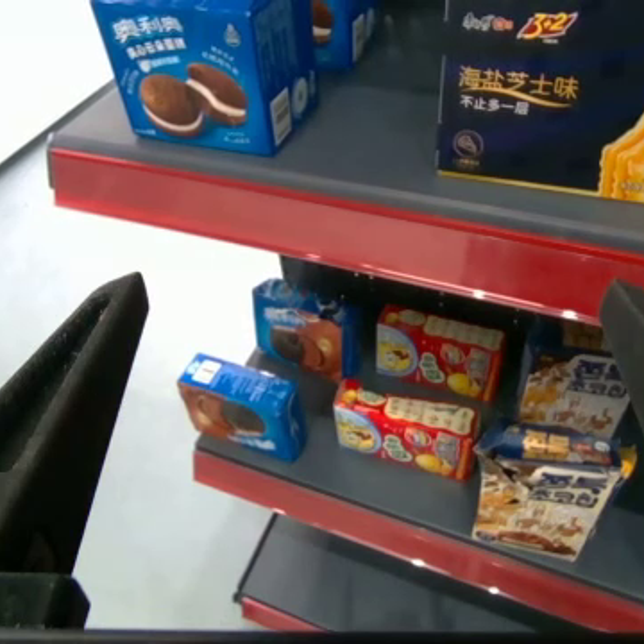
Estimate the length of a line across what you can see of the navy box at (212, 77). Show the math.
Physical size ≈ 12.2 cm
Endpoints: (117, 77), (313, 77)
Size in pixels = 313 - 117 = 196 px
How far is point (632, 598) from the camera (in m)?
0.556
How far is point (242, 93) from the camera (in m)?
0.336
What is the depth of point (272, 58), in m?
0.333
